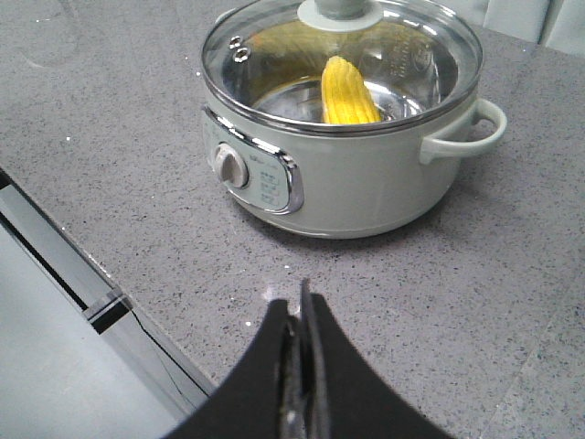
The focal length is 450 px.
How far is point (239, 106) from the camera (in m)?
0.34
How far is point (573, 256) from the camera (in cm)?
40.0
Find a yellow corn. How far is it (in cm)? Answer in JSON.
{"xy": [348, 104], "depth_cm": 40.7}
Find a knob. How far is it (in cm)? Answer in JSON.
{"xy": [230, 168], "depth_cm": 37.1}
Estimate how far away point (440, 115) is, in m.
0.33
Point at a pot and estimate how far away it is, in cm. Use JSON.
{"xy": [313, 177], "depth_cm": 34.1}
